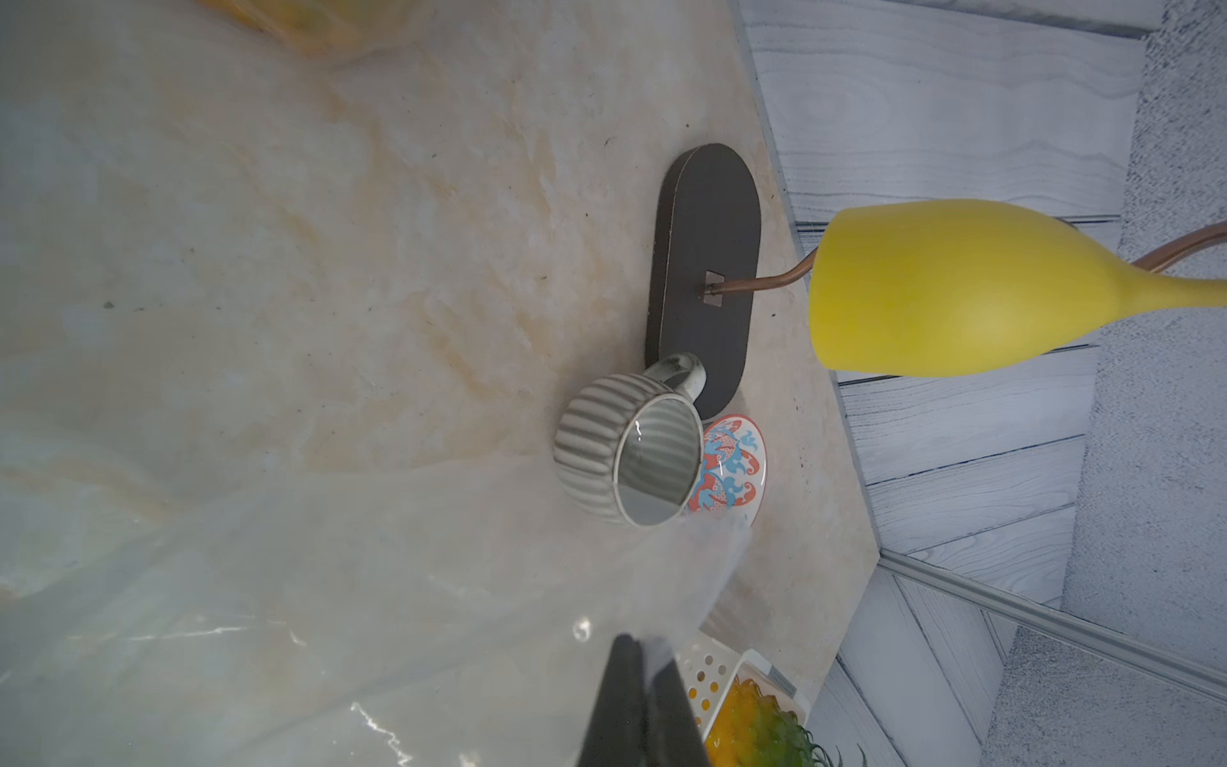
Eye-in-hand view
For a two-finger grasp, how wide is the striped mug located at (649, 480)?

10.3 centimeters.

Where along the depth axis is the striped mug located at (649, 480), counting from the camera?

30.4 centimeters.

